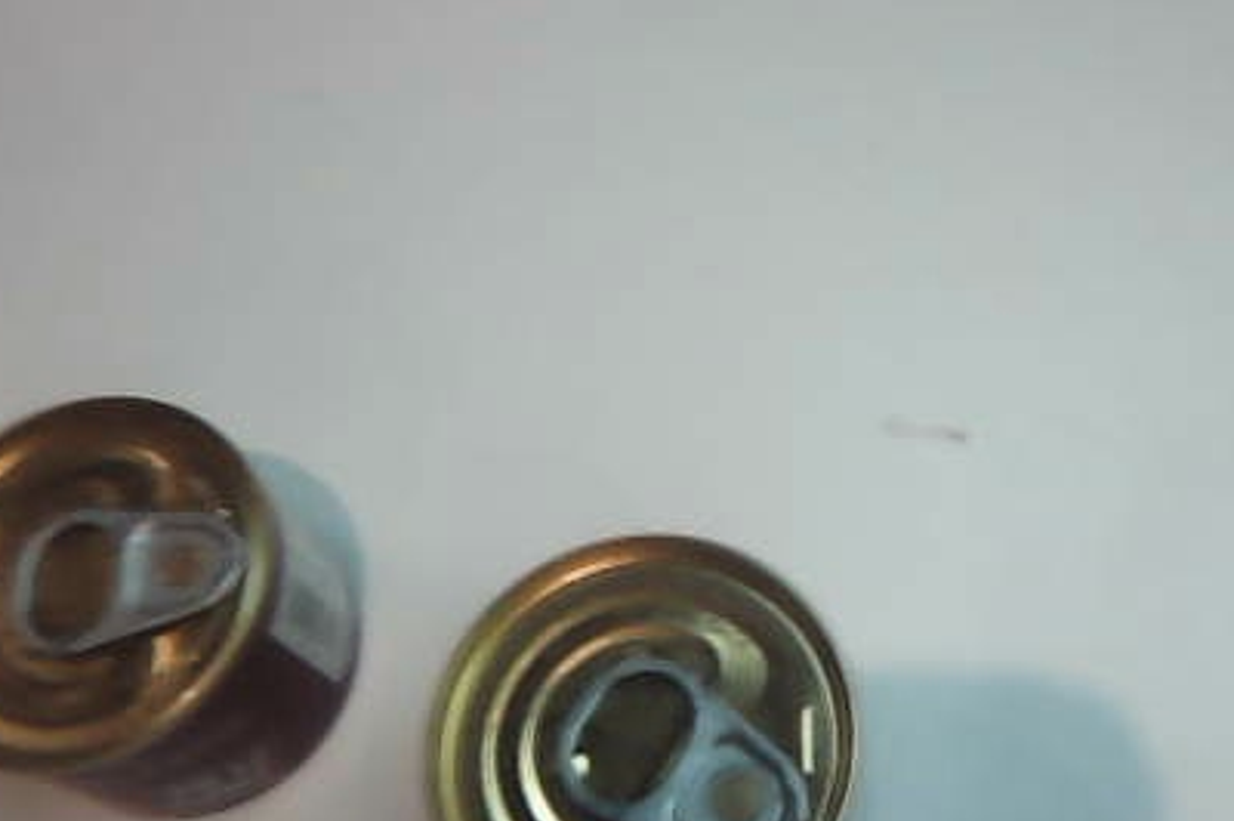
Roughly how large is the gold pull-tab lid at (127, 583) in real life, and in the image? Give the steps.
Real span ≈ 3.3 cm
Edge pixels: (13, 583), (239, 583)
Span in the image = 239 − 13 = 226 px
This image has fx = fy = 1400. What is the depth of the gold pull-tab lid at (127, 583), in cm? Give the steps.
Distance from the camera = focal length × real span ÷ span in the image = 1400 × 3.3 ÷ 226 = 20.4 cm
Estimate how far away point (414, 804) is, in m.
0.21
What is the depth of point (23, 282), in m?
0.27
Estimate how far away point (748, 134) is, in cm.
25.2
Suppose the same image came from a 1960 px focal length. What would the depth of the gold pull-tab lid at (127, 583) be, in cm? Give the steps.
Distance from the camera = focal length × real span ÷ span in the image = 1960 × 3.3 ÷ 226 = 28.6 cm
